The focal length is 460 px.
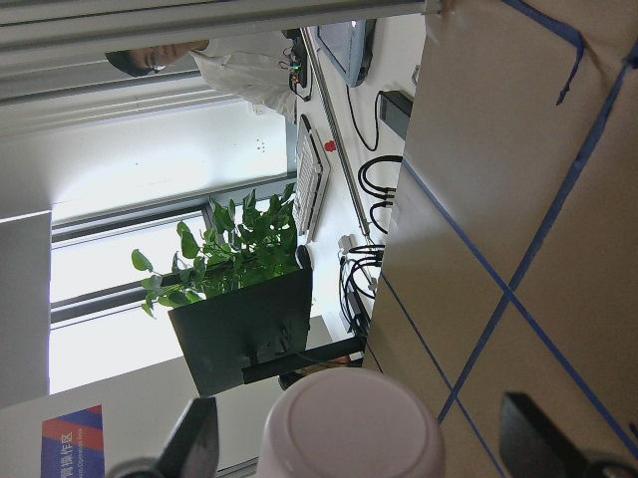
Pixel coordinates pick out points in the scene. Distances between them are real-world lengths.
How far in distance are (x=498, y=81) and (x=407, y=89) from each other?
1.023ft

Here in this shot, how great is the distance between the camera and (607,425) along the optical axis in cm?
39.9

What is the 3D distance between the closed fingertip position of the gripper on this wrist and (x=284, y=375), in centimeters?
121.1

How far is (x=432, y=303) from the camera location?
65.4 centimetres

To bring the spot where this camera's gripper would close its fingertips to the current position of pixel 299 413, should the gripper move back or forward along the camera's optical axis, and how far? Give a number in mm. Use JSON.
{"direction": "back", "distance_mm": 19}

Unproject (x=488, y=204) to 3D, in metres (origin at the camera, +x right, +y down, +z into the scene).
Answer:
(0.174, -0.036, 0.481)

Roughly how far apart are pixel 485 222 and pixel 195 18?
1.120ft

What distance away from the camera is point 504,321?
0.504 meters

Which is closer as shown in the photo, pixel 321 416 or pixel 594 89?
pixel 321 416

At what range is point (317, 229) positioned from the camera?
141.9cm

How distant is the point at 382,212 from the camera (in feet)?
2.761

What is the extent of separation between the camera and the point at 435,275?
0.625 m

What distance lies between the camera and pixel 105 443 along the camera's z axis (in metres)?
2.330

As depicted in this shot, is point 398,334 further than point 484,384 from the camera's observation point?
Yes

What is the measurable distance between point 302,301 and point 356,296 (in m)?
0.164

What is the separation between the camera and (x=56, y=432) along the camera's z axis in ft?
7.737

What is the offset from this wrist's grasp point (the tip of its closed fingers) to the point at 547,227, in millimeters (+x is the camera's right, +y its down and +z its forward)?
(188, -68, 249)

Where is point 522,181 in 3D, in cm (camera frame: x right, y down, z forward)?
(18.5, -5.3, 42.5)

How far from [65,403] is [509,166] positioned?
2.724 metres

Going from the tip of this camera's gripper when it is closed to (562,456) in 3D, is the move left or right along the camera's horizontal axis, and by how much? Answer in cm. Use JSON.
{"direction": "right", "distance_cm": 4.6}

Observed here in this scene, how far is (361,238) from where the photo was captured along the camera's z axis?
1.068 metres

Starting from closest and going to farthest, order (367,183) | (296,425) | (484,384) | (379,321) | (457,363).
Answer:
(296,425) < (484,384) < (457,363) < (367,183) < (379,321)

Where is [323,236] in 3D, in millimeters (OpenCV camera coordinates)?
(7, -7, 1365)

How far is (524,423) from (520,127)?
1.128 feet

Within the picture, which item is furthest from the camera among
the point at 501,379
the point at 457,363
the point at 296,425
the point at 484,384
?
the point at 457,363

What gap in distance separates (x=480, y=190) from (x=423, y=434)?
0.392 metres

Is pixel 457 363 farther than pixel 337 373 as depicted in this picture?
Yes
